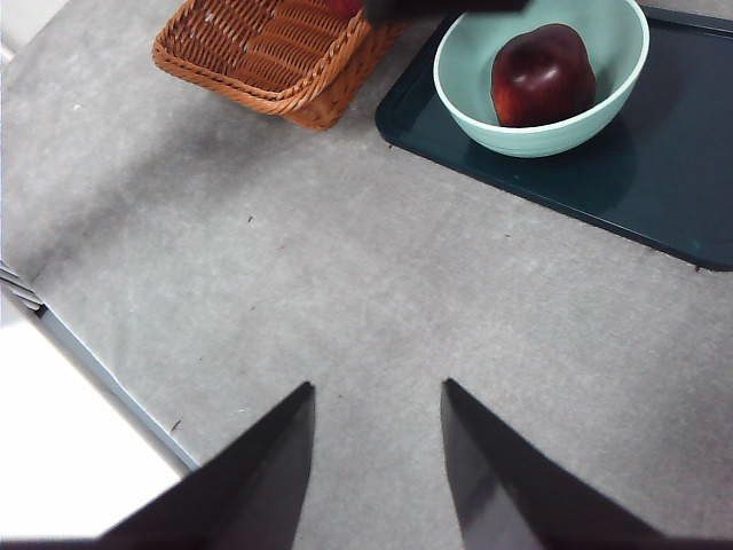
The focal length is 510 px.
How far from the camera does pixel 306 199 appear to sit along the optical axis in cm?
39.1

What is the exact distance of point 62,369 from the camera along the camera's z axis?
15.86 inches

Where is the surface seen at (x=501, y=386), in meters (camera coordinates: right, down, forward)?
(0.069, 0.062, 0.285)

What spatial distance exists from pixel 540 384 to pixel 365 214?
0.539ft

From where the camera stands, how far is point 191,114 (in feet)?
1.58

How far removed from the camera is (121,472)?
0.34 m

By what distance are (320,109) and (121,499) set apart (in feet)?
0.98

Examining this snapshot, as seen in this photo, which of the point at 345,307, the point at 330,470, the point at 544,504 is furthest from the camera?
the point at 345,307

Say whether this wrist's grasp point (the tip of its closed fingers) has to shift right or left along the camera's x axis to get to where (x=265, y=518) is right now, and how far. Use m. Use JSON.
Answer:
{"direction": "left", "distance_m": 0.019}

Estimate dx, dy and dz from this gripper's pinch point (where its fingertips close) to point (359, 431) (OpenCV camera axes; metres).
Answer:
(-0.011, 0.062, 0.177)

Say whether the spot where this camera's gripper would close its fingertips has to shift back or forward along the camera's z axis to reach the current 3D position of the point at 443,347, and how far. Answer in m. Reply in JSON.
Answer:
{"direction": "forward", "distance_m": 0.181}

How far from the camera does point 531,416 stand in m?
0.27

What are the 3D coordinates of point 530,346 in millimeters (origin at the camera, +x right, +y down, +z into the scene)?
(87, 41, 289)

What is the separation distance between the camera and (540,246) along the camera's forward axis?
312 mm

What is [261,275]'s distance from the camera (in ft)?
1.23

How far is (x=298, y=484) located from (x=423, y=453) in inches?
7.57

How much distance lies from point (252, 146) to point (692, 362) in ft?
1.15

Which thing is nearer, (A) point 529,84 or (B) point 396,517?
(B) point 396,517

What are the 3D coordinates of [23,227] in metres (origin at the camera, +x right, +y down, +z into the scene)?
(-0.335, -0.044, 0.493)

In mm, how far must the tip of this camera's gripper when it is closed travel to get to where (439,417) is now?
177

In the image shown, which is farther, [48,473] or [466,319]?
[48,473]

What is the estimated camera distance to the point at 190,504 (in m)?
0.07

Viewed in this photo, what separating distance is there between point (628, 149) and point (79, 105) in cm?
53.7

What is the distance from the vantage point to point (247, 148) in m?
0.44

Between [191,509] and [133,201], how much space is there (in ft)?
1.44

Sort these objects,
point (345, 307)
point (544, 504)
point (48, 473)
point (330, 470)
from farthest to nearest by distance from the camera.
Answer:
point (48, 473), point (345, 307), point (330, 470), point (544, 504)
